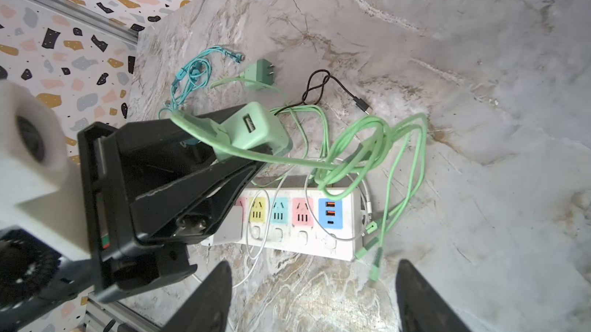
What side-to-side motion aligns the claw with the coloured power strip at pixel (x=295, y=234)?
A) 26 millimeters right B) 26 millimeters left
B)

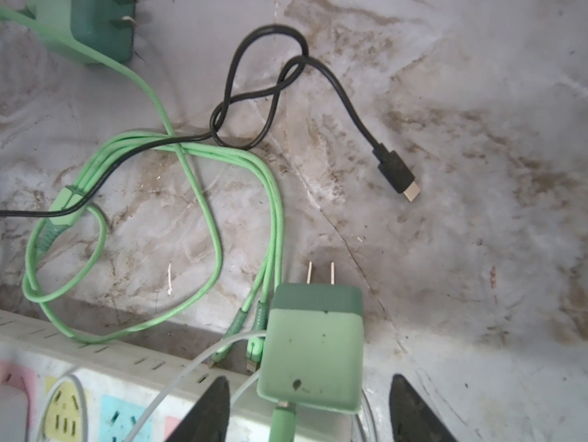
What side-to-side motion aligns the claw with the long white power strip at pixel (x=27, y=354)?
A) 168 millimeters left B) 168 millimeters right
A)

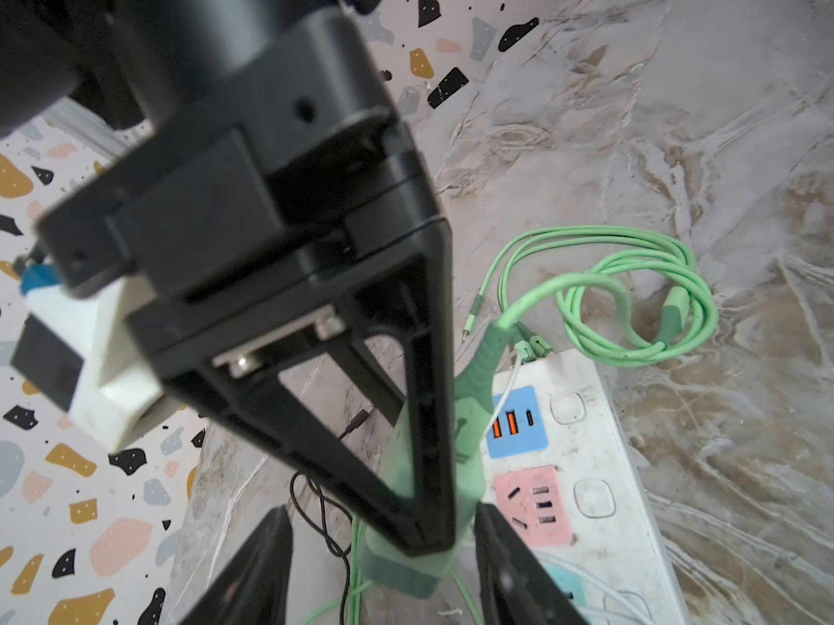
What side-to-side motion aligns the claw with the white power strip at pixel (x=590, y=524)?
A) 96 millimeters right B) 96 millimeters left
A)

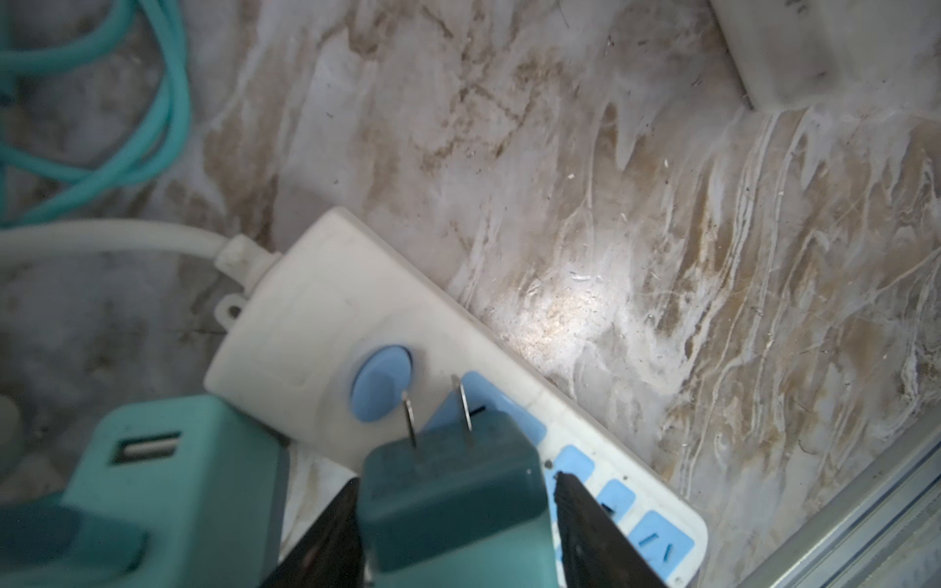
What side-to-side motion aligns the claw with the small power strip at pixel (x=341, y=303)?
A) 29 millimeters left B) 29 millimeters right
A)

